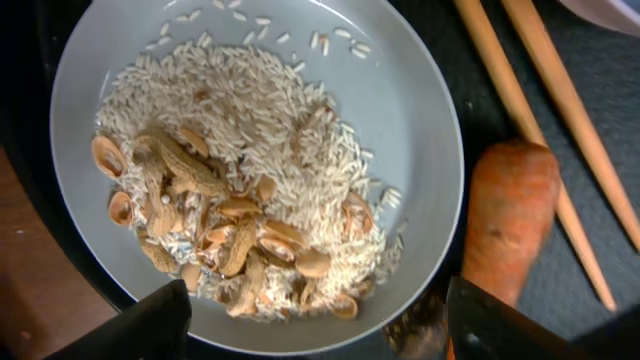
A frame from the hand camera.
Q: What planar move lines the claw up with the rice at x=261, y=104, no forward motion?
a: left 2.6 centimeters, down 3.9 centimeters
b: right 2.6 centimeters, down 3.9 centimeters
c: right 2.6 centimeters, up 3.9 centimeters
d: left 2.6 centimeters, up 3.9 centimeters
A: d
Q: Distance the end effector must still advance to draw even with the rice at x=261, y=104?
a: 13.0 centimeters
b: 7.2 centimeters
A: b
